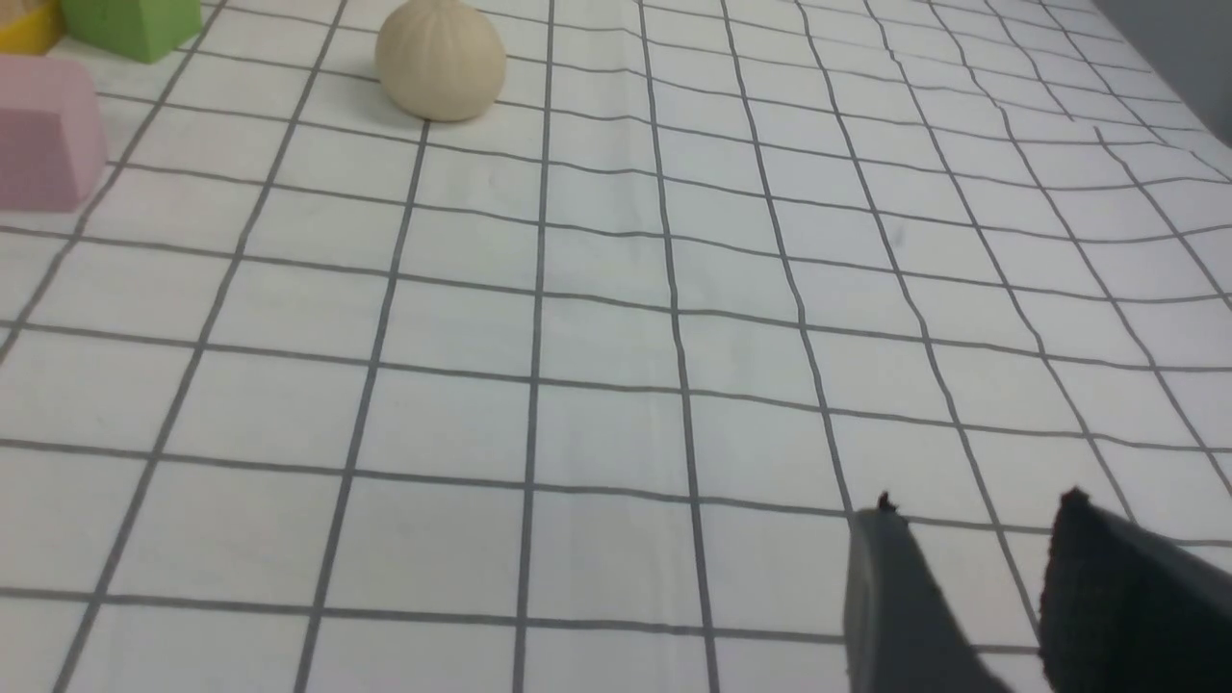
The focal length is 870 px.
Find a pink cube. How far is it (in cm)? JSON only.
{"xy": [53, 142], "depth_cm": 26.5}
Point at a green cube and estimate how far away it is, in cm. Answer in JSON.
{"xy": [139, 30], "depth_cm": 33.7}
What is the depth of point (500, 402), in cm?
26.4
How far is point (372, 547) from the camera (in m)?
0.223
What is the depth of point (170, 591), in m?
0.206
